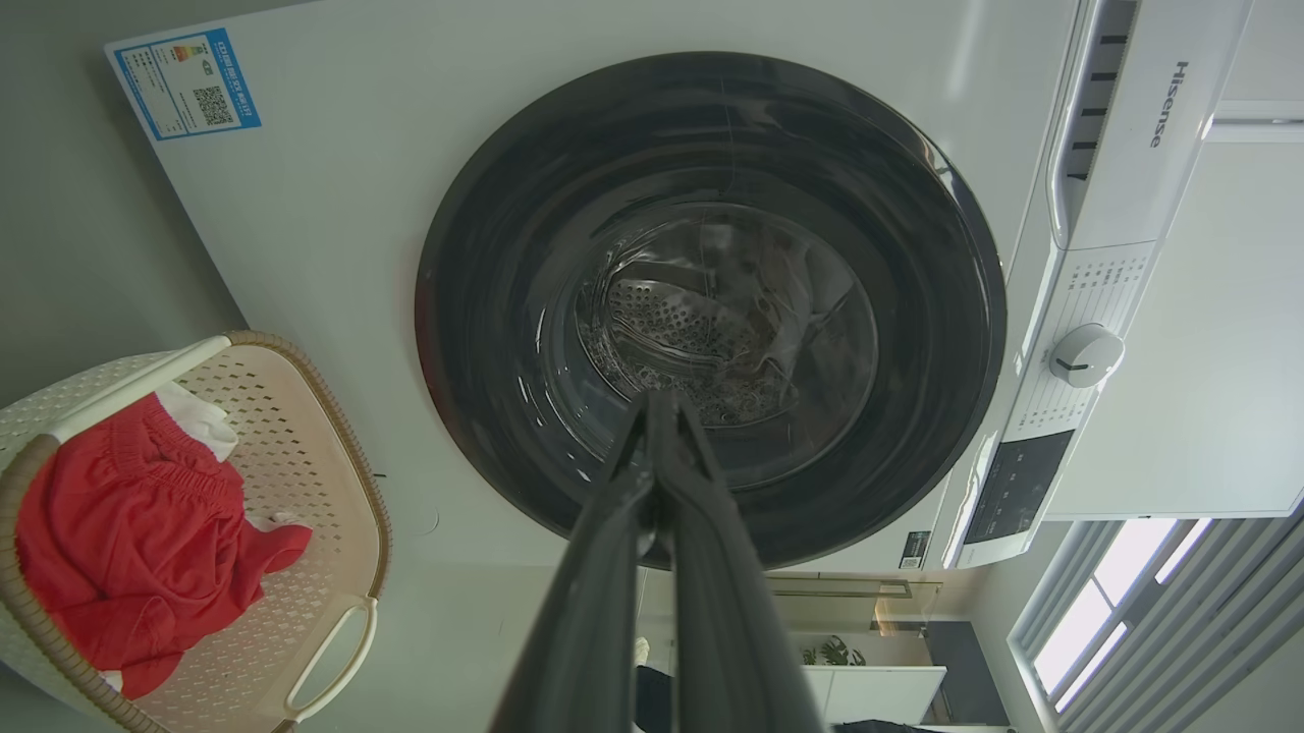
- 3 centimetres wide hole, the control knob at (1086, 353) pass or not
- no
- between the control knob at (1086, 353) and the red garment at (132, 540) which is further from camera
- the control knob
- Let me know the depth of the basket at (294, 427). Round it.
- 44 centimetres
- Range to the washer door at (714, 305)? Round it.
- 47 centimetres
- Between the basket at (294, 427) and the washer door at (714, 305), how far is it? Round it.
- 40 centimetres
